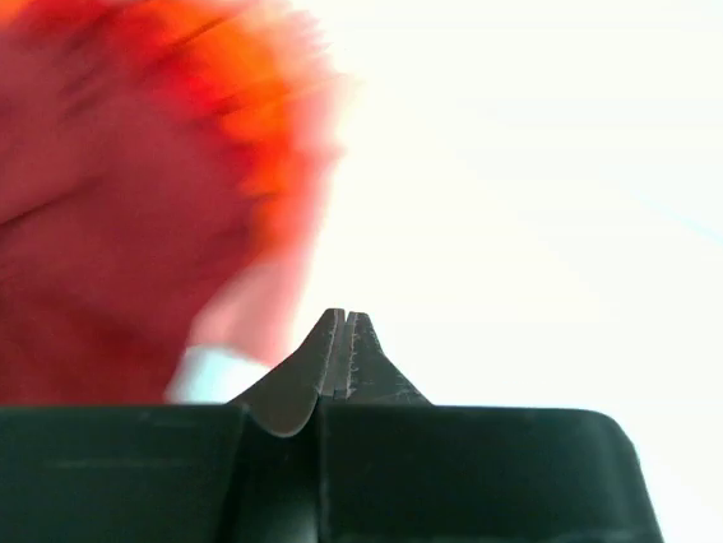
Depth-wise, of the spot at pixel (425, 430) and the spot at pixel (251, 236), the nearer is the spot at pixel (425, 430).
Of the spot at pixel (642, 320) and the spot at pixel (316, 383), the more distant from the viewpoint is the spot at pixel (642, 320).
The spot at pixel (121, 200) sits 10 inches from the camera.
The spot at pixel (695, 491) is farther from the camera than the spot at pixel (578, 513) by 18 inches.
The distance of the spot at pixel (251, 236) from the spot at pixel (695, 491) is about 19 inches.
